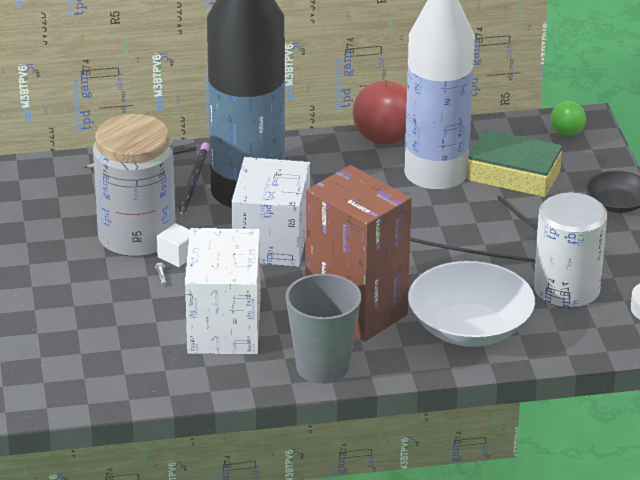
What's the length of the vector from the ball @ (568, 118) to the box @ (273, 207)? About 0.44 m, straight-line.
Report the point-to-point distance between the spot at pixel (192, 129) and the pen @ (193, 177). My estimate is 0.49 m.
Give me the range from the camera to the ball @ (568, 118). 2.95 m.
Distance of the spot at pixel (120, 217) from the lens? I'd say 2.73 m.
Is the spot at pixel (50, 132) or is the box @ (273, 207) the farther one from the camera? The spot at pixel (50, 132).
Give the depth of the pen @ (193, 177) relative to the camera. Around 2.88 m.
